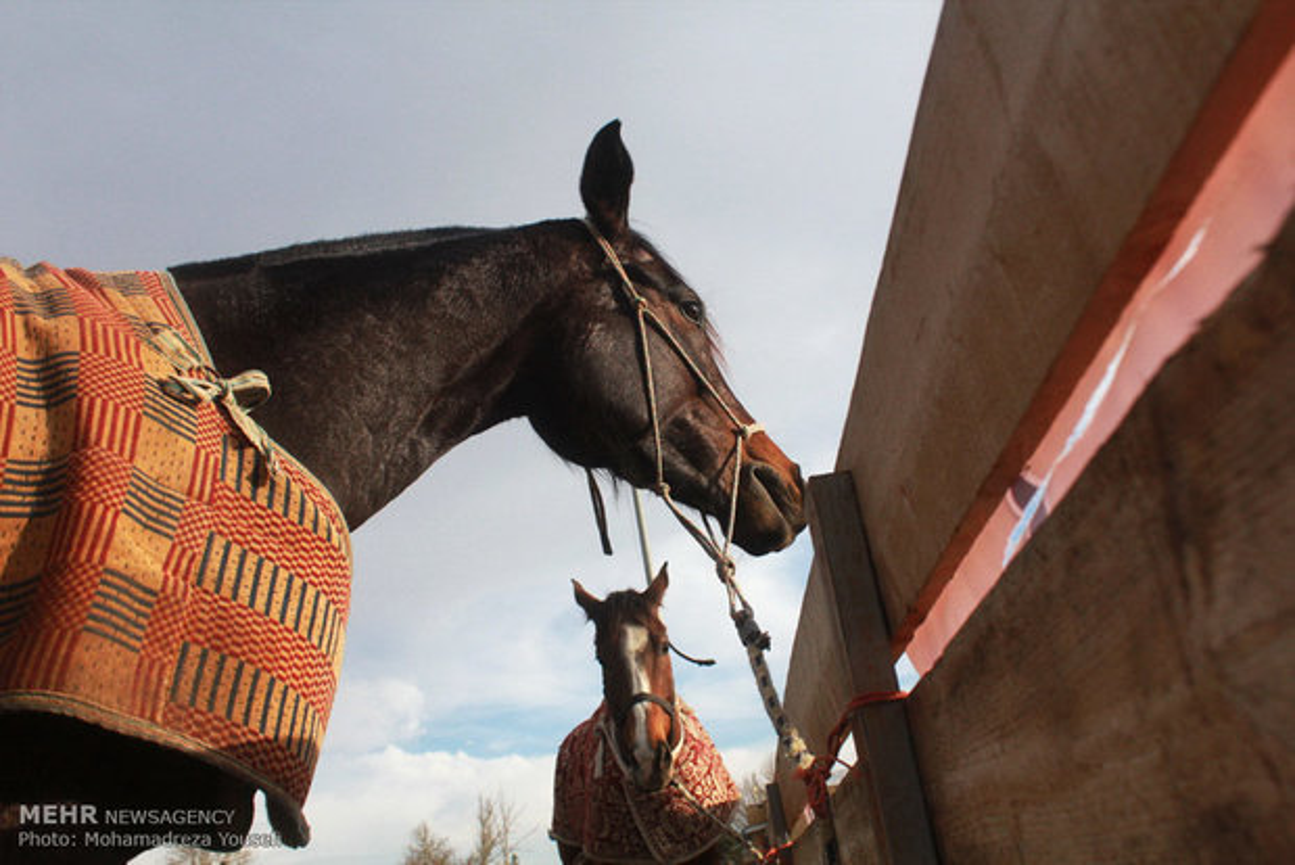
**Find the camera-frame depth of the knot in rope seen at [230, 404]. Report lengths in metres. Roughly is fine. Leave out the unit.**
1.4

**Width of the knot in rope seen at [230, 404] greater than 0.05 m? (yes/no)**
yes

